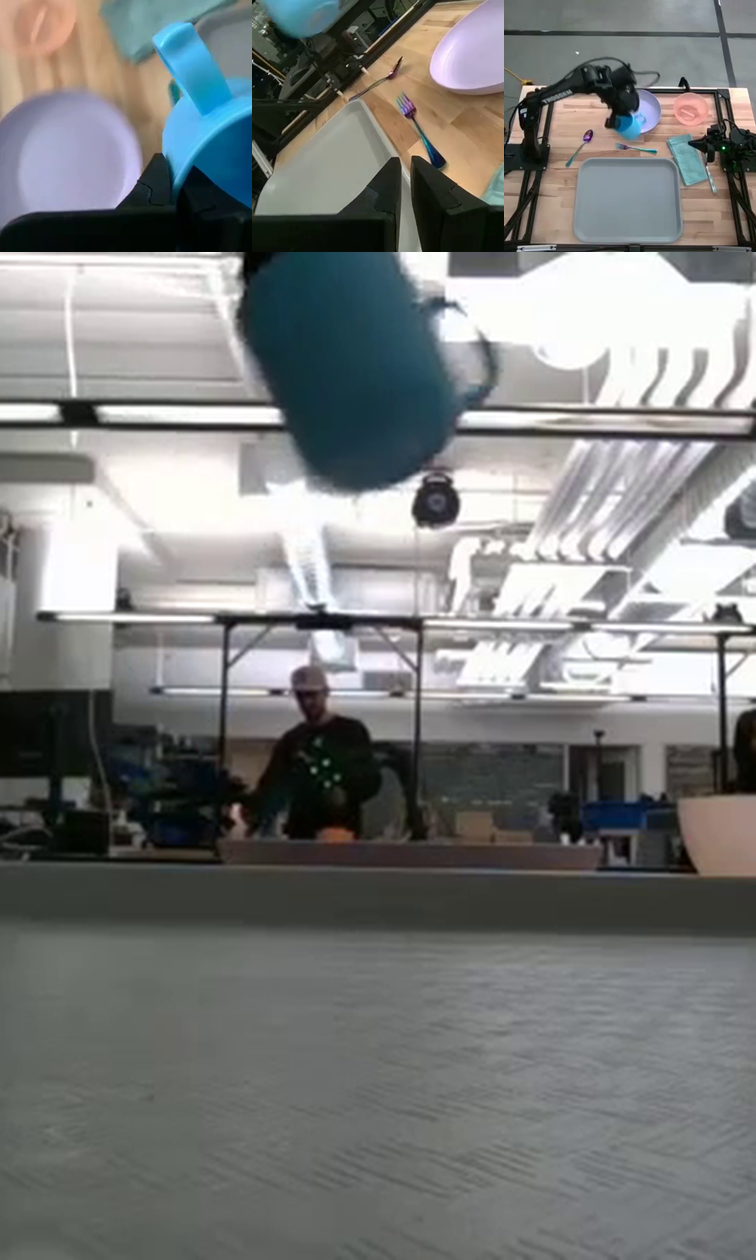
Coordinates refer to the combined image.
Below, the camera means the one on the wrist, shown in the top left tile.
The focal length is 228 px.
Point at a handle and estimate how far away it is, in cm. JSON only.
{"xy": [192, 64], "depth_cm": 7.7}
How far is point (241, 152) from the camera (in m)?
0.130
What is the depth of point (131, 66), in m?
0.399
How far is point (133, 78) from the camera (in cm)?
39.6
